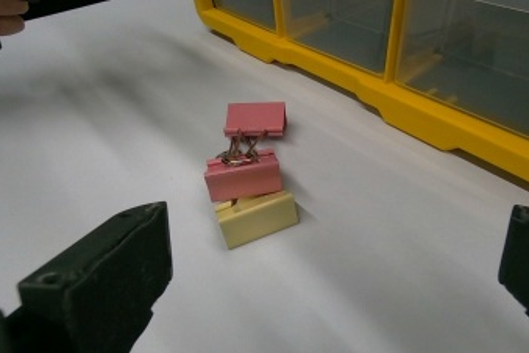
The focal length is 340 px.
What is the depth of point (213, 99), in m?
0.292
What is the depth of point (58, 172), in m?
0.240
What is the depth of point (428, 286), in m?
0.161
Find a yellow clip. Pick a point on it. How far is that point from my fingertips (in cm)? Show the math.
Where the fingertips would meet: at (327, 207), depth ≈ 11.2 cm
Yellow clip: at (255, 219), depth ≈ 18.0 cm
Forward = object depth − fingertip depth = 18.0 − 11.2 = 6.8 cm
Right of the fingertips ≈ -3.3 cm
Down from the fingertips ≈ 1.0 cm
Straight-line distance = √(forward² + right² + down²) = √(6.8² + (-3.3)² + 1.0²) = 7.6 cm
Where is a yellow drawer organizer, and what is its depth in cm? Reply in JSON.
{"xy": [440, 80], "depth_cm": 21.5}
